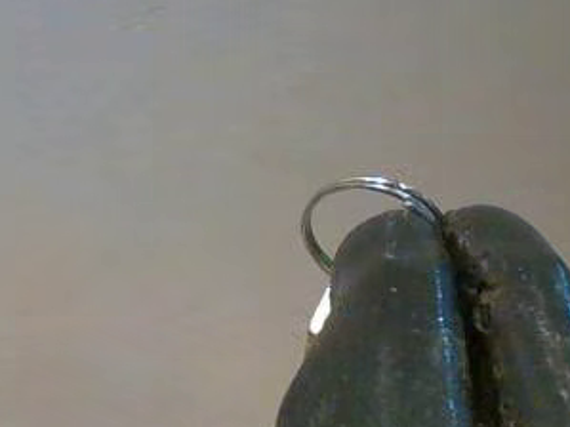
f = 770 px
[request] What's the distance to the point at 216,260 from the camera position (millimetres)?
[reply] 375 millimetres from the camera.
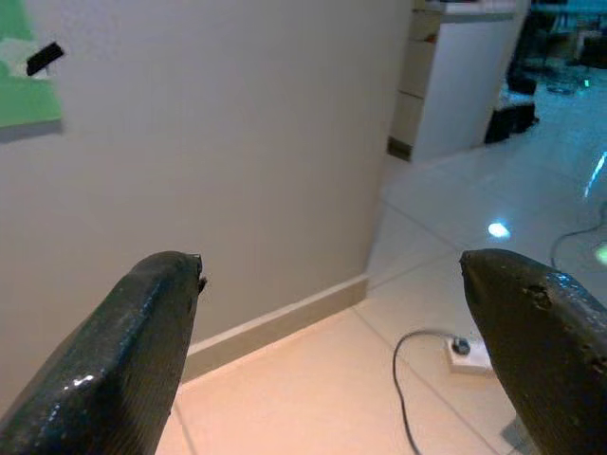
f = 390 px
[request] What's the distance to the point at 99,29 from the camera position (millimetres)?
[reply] 487 millimetres from the camera.
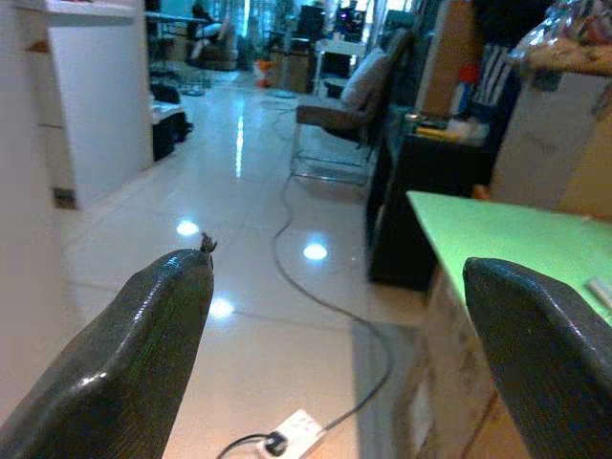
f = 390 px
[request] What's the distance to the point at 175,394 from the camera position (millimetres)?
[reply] 77 millimetres from the camera.
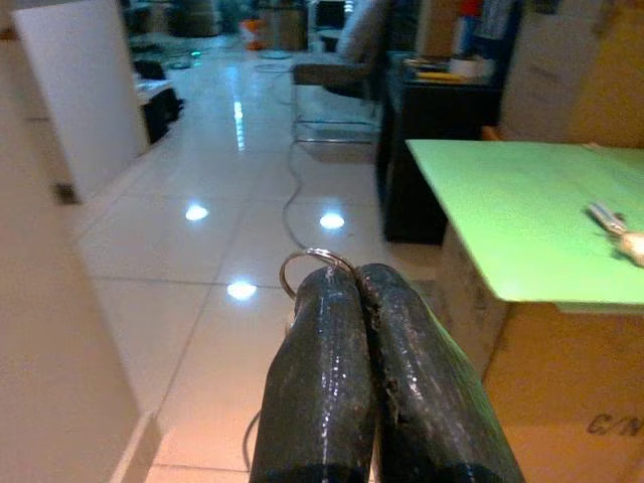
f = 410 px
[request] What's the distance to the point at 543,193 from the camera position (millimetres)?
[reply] 547 millimetres from the camera.
